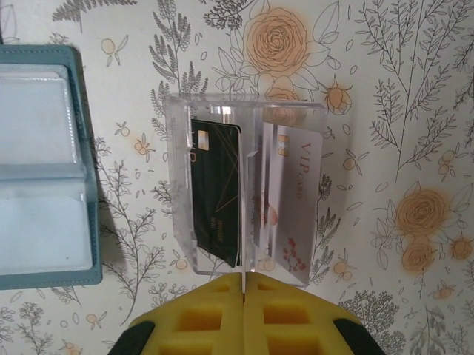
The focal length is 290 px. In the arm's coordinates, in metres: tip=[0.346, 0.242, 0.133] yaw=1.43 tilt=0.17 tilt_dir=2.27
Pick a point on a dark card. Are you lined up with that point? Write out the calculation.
Dark card: at (215, 153)
Going straight down, the gripper lands at: (225, 199)
Error right in the image ≈ -0.004 m
Error up in the image ≈ 0.025 m
Image right, in the arm's axes = (cos(yaw), sin(yaw)) = (cos(1.43), sin(1.43)) = (0.140, 0.990)
Image up, in the arm's axes = (-sin(yaw), cos(yaw)) = (-0.990, 0.140)
Move = error right × image right + error up × image up = -0.004 × (0.140, 0.990) + 0.025 × (-0.990, 0.140) = (-0.025, 0.000) m
Target = tip + move = (0.346, 0.242) + (-0.025, 0.000) = (0.321, 0.242) m
Distance to move = √((-0.025)² + 0.000²) = 0.025 m
Lined up (within 0.02 m)? 0.025 ≥ 0.02, so no
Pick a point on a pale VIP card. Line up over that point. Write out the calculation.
Pale VIP card: at (293, 160)
Going straight down, the gripper lands at: (225, 199)
Error right in the image ≈ 0.035 m
Error up in the image ≈ 0.023 m
Image right, in the arm's axes = (cos(yaw), sin(yaw)) = (cos(1.43), sin(1.43)) = (0.140, 0.990)
Image up, in the arm's axes = (-sin(yaw), cos(yaw)) = (-0.990, 0.140)
Move = error right × image right + error up × image up = 0.035 × (0.140, 0.990) + 0.023 × (-0.990, 0.140) = (-0.018, 0.038) m
Target = tip + move = (0.346, 0.242) + (-0.018, 0.038) = (0.328, 0.280) m
Distance to move = √((-0.018)² + 0.038²) = 0.042 m
Lined up already (within 0.02 m)? 0.042 ≥ 0.02, so no
